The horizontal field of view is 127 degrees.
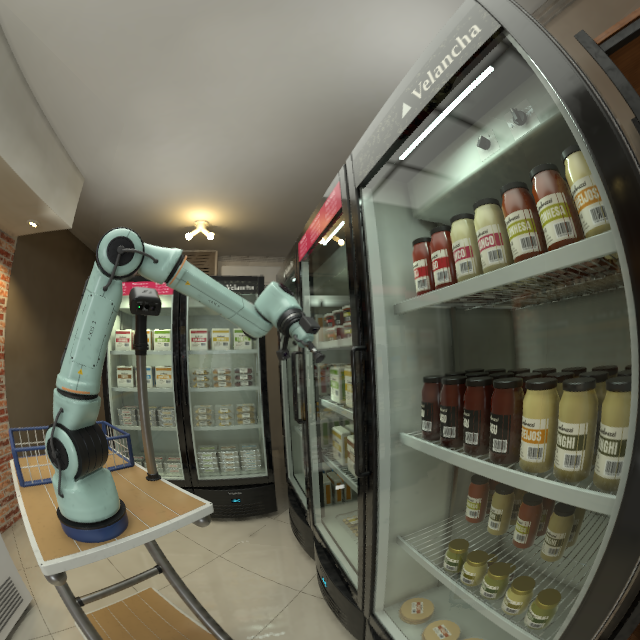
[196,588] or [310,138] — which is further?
[310,138]

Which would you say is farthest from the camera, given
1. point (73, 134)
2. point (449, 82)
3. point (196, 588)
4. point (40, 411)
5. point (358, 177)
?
point (40, 411)

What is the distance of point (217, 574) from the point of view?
3.886ft

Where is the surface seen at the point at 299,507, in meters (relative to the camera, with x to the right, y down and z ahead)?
(-0.137, 1.255, 1.655)

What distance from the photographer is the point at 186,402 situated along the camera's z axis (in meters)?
1.929

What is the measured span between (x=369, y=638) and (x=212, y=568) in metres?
1.125

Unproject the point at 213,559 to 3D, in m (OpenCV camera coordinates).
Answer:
(-0.690, 1.551, 1.332)

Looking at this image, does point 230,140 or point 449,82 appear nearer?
point 449,82

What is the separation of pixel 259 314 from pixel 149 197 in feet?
7.414

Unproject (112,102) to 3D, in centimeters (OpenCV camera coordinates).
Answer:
(-117.9, -123.6, 100.7)

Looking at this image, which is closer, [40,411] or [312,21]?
[312,21]

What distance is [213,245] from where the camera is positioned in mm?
3420

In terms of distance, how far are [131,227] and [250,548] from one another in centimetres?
320.3

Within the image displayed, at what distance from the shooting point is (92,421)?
0.439m

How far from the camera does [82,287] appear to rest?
8.998 feet

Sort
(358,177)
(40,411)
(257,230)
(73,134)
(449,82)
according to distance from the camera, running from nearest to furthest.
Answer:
(449,82), (358,177), (73,134), (40,411), (257,230)

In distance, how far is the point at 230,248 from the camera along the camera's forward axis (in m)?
3.583

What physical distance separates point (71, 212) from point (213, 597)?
2.684m

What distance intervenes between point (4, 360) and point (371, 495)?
8.900 feet

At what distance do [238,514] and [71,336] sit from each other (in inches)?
82.76

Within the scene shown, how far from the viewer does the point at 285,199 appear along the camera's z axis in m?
2.485

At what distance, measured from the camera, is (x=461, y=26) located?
0.291 metres

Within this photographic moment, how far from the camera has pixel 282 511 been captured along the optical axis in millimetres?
2063
